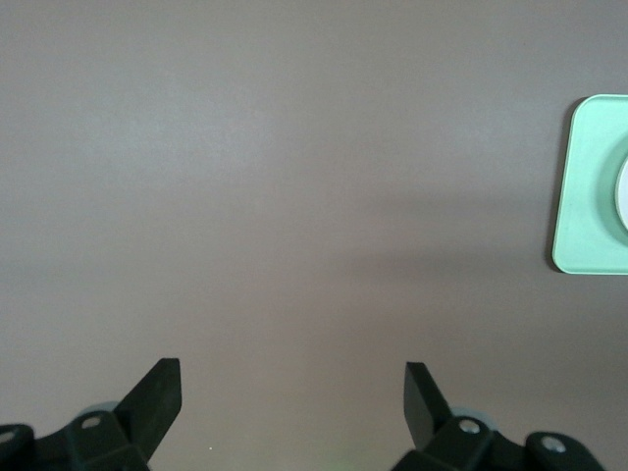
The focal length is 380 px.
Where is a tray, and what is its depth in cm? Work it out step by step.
Pixel: (592, 235)
Endpoints: (590, 97), (590, 273)
Span in the image = 273 − 97 = 176 px
Real span ≈ 26.4 cm
Distance from the camera = focal length × real span ÷ span in the image = 380 × 26.4 ÷ 176 = 57.0 cm
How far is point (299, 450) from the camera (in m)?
0.65
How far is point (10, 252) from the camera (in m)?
0.59
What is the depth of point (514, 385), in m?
0.63
